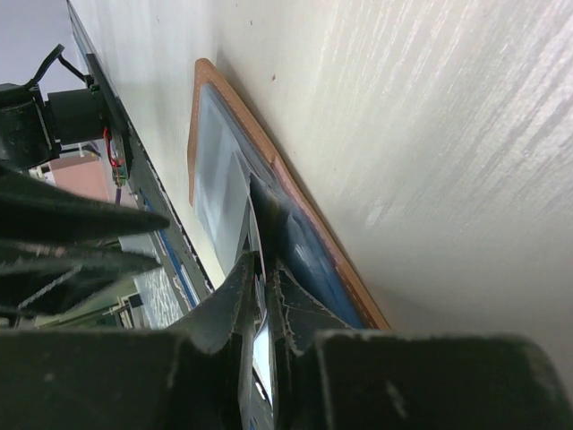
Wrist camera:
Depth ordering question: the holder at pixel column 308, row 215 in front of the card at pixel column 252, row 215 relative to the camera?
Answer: yes
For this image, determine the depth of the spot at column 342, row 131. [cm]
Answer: around 10.4 centimetres
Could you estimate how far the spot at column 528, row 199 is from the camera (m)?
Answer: around 0.067 metres
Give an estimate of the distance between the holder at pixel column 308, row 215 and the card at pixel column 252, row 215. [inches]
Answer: around 1.2 inches
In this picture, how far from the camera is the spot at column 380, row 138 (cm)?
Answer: around 9.3 centimetres
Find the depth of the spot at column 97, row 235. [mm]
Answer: around 197 millimetres
